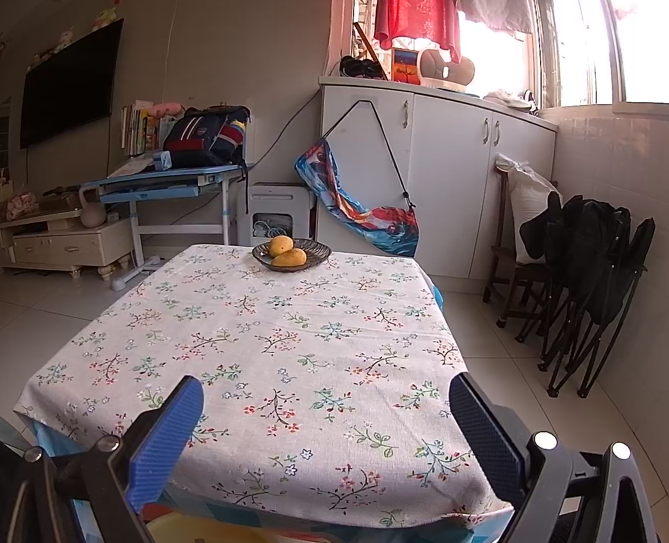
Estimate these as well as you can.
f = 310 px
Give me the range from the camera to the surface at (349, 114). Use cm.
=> ~123.2 centimetres.
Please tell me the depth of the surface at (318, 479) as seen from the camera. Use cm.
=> ~18.6 centimetres.
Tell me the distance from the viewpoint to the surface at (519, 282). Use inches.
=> ~45.7 inches.
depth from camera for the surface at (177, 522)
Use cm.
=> ~25.0 centimetres.
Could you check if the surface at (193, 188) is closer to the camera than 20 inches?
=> No.
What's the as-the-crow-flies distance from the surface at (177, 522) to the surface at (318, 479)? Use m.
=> ~0.253 metres.
